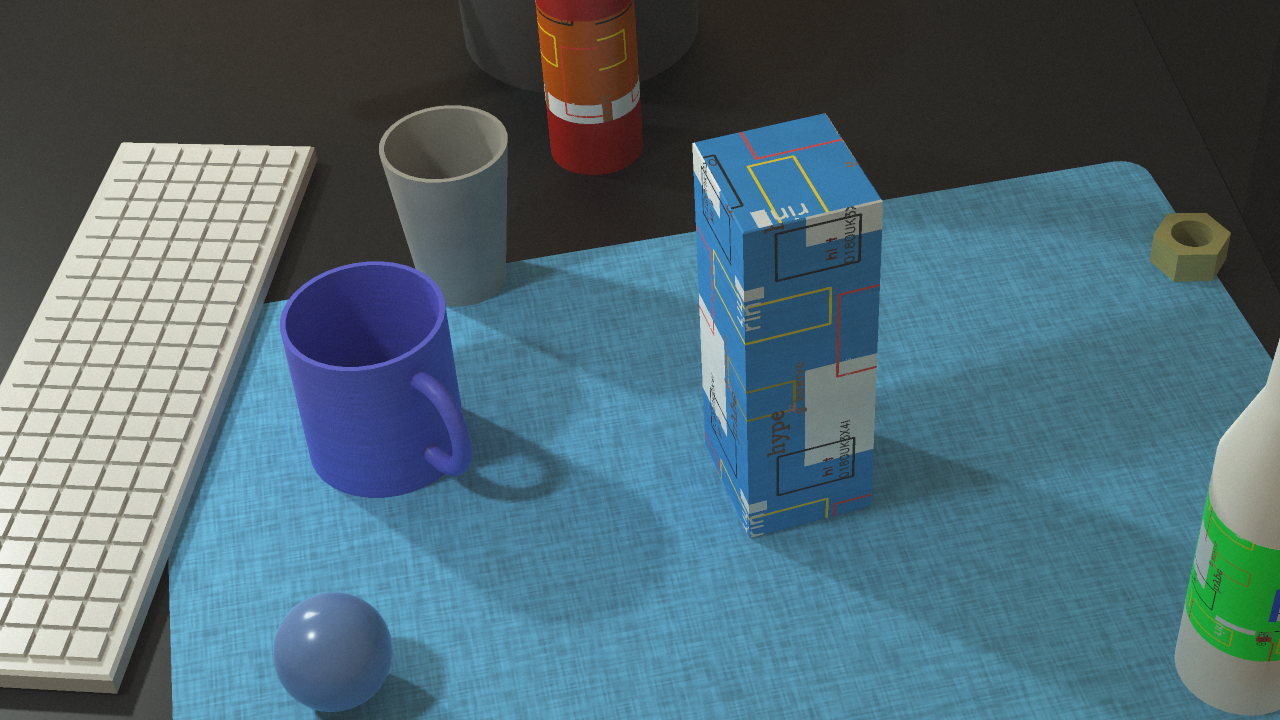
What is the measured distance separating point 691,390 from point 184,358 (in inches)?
11.46

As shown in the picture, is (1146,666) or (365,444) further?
(365,444)

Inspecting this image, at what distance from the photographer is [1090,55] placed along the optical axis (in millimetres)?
1323

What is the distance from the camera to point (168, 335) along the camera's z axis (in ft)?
3.725

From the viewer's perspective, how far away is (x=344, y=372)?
990mm

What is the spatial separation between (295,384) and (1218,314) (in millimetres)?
522

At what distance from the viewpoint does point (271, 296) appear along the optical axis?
1.183m

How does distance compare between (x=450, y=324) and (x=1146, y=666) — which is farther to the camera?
(x=450, y=324)

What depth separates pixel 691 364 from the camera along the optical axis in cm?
111.6

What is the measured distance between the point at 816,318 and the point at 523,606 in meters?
0.212

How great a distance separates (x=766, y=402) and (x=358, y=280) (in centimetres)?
24.5

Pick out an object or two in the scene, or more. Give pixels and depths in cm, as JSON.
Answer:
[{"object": "keyboard", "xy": [128, 396], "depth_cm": 109.9}, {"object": "nut", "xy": [1190, 247], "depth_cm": 113.7}]

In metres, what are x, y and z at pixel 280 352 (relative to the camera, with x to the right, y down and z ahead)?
(-0.209, -0.004, 1.142)

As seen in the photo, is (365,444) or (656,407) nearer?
(365,444)

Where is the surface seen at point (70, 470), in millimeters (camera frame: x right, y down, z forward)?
(-308, 60, 1062)

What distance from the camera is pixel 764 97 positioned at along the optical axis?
51.48 inches

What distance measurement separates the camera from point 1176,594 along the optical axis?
0.974m

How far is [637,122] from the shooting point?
125.0 centimetres
